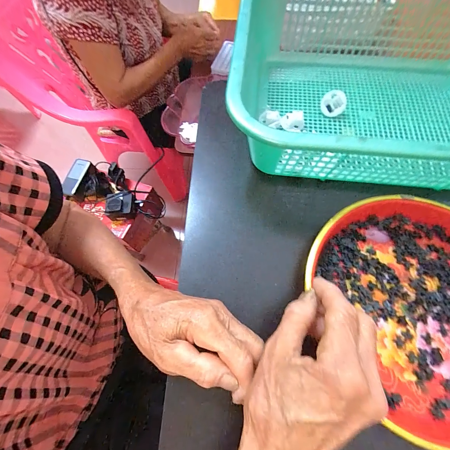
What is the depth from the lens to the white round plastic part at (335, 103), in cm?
32.1
